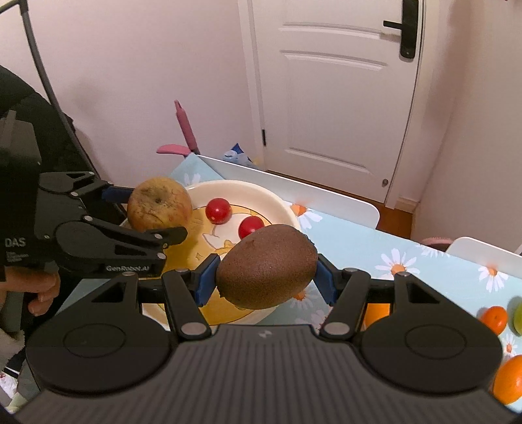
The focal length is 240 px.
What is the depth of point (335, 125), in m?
1.140
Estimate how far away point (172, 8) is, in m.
0.620
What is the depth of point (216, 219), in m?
0.291
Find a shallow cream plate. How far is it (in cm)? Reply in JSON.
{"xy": [249, 199], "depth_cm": 30.9}
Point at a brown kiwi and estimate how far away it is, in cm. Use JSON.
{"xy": [272, 264], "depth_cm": 11.6}
